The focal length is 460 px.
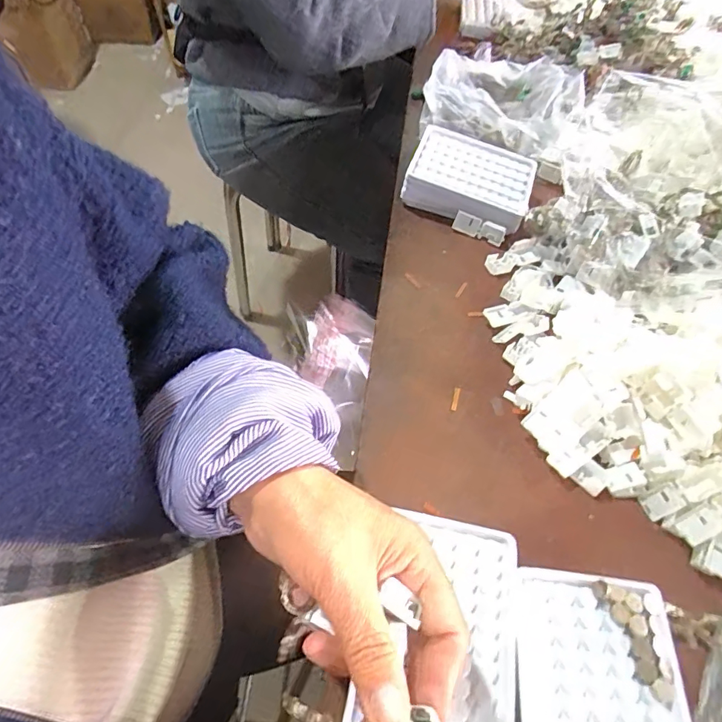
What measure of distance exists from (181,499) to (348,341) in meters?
0.674

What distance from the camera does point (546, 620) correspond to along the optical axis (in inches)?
11.17

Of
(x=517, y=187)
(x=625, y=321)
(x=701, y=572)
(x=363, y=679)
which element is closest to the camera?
(x=363, y=679)

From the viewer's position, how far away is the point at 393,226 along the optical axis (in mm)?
494

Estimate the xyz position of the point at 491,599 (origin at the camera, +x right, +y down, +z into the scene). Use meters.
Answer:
(0.085, 0.155, 0.298)

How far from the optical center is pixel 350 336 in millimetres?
934

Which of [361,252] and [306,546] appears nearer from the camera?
[306,546]

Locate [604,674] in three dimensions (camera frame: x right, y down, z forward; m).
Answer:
(0.144, 0.186, 0.270)

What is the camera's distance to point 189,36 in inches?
31.05

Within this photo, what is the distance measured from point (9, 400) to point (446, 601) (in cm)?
21.1

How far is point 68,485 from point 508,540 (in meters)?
0.266

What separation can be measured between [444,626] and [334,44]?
2.153ft

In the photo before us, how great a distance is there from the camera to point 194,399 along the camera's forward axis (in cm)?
26.3

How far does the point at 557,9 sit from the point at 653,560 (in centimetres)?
99.2

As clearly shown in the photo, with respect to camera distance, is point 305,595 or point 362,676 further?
point 305,595

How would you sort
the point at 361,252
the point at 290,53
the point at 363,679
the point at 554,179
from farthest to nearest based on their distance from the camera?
the point at 361,252 → the point at 290,53 → the point at 554,179 → the point at 363,679

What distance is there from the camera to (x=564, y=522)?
1.098 feet

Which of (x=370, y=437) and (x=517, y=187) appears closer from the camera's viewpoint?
(x=370, y=437)

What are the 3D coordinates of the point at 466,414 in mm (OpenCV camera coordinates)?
(87, 44, 378)

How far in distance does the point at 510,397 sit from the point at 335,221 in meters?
0.591

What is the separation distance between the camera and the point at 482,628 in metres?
0.289

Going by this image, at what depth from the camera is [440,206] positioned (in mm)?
508

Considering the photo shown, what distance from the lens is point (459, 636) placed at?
0.705 feet
